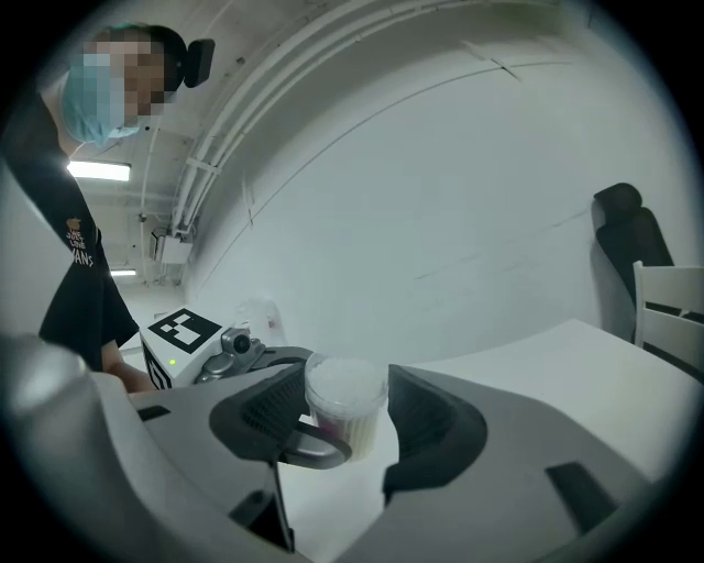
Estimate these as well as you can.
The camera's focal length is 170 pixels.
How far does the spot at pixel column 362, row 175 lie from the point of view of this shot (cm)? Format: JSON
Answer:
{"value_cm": 88.5}
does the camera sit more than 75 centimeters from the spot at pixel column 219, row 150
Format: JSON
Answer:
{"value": true}
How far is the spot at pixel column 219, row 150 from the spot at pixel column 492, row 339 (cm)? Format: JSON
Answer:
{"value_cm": 245.9}
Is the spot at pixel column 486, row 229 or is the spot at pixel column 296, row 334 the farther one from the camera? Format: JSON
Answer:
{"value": "spot at pixel column 296, row 334"}
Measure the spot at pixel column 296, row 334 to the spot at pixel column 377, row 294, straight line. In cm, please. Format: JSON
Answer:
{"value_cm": 73.9}
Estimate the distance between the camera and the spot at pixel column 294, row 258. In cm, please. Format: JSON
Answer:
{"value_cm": 118.1}
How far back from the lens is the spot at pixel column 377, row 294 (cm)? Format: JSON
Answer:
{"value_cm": 88.4}
